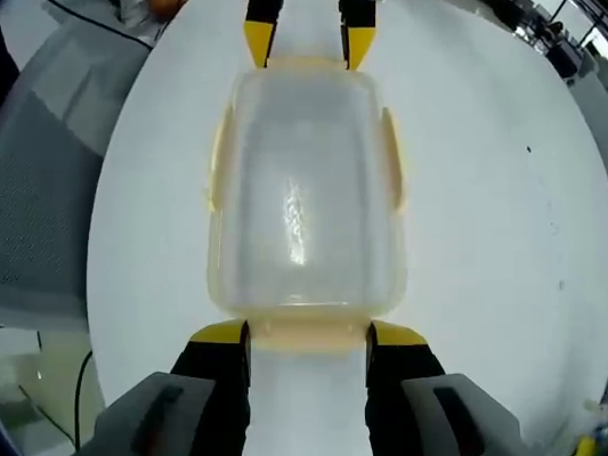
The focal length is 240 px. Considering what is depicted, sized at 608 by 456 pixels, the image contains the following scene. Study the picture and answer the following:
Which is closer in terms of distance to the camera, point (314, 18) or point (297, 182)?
point (297, 182)

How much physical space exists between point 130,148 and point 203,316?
206 mm

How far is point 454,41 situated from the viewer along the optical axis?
0.28m

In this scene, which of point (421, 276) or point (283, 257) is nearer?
point (283, 257)

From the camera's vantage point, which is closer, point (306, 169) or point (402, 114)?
point (306, 169)

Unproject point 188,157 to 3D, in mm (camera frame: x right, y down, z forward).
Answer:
(-114, -69, 213)

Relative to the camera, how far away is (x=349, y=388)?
0.560ft

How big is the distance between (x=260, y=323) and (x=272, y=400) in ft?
0.38

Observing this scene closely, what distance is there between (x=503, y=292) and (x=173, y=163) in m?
0.37

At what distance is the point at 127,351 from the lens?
0.17 metres

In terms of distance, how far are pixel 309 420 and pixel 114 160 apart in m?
0.34

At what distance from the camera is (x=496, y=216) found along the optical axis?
20.6 cm

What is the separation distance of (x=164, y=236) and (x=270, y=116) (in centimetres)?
14.7

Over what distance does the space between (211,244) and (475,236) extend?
250 mm

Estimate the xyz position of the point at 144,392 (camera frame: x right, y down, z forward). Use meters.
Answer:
(-0.045, 0.048, 0.045)

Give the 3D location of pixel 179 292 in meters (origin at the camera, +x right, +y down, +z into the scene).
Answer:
(-0.108, 0.057, 0.186)

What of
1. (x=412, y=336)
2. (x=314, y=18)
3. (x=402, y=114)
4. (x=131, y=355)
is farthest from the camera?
(x=314, y=18)

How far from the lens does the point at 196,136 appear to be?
0.718 feet

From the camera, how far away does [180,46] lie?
10.19 inches

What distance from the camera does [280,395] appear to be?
0.553 ft

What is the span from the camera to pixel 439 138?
0.734 feet

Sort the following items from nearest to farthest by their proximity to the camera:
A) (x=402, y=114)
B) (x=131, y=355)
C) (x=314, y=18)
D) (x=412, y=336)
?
(x=412, y=336)
(x=131, y=355)
(x=402, y=114)
(x=314, y=18)

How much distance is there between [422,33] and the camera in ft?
0.91
